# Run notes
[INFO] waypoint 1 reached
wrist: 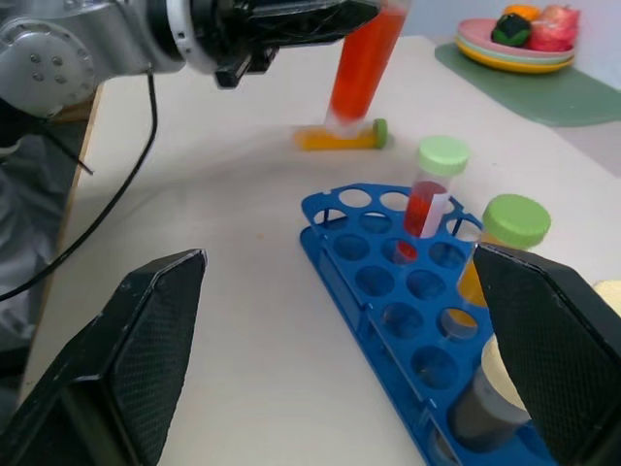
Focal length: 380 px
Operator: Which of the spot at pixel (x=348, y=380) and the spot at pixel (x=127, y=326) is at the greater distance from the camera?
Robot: spot at pixel (x=348, y=380)
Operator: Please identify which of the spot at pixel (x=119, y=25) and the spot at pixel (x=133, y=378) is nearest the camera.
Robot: spot at pixel (x=133, y=378)
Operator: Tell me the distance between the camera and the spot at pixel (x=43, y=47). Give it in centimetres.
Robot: 22.9
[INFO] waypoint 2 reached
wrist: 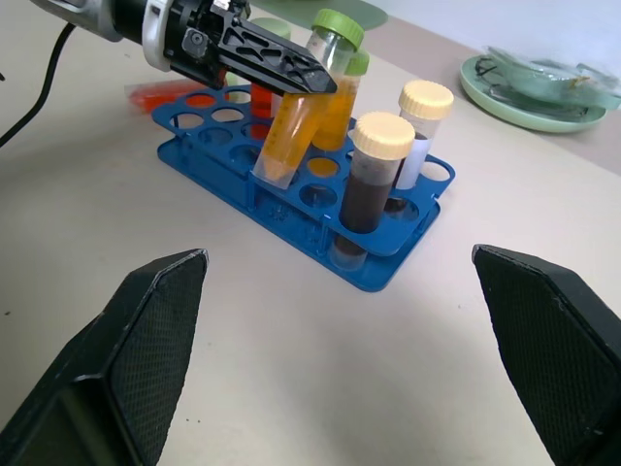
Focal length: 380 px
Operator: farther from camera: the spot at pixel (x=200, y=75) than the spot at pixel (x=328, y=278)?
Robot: nope
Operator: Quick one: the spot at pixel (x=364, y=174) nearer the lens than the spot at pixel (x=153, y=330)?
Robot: nope
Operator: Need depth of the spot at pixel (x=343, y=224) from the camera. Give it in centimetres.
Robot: 25.8
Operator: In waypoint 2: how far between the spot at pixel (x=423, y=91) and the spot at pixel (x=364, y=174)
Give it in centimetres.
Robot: 7.8
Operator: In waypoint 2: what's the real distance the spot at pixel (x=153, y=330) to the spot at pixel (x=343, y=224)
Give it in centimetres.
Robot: 19.8
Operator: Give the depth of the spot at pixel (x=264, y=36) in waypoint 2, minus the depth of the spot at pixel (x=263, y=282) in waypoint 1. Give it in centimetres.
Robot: -8.9
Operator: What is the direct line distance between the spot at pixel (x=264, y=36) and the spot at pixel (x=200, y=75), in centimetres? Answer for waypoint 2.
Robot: 4.7
